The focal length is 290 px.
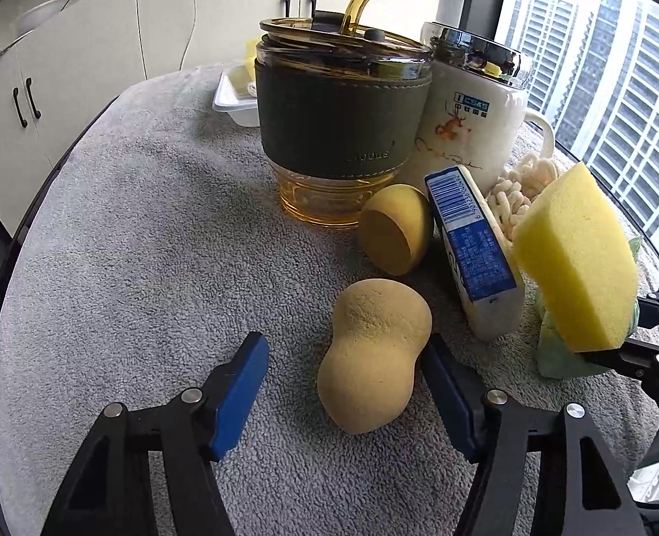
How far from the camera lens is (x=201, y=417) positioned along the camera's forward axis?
2.70 inches

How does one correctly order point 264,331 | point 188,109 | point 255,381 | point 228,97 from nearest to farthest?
point 255,381 → point 264,331 → point 228,97 → point 188,109

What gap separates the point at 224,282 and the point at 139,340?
56 millimetres

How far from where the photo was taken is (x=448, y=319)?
0.136 meters

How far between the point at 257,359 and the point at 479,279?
89mm

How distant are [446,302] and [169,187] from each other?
20.6 cm

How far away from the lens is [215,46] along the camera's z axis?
481 mm

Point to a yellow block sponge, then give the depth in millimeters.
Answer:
(579, 258), 70 millimeters

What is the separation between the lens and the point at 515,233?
0.081 metres

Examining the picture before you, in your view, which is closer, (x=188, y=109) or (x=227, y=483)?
(x=227, y=483)

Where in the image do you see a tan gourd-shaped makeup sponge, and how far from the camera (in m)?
(373,357), 0.089 m

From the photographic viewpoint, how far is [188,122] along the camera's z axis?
262 mm

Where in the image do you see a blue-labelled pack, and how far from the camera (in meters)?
(475, 246), 0.103 meters

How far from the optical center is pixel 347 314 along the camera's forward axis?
10.2 cm

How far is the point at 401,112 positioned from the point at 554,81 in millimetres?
1513

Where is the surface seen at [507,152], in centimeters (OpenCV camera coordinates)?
(11.3, -7.4, 14.9)

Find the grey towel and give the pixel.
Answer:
[134,255]

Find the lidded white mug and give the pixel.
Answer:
(471,124)

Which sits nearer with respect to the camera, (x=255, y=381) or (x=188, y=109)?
(x=255, y=381)

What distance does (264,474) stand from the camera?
9.0 cm

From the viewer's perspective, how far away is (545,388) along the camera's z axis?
0.110m

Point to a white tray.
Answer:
(235, 99)

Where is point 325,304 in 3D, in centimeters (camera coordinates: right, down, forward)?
(-0.2, 1.7, 13.9)
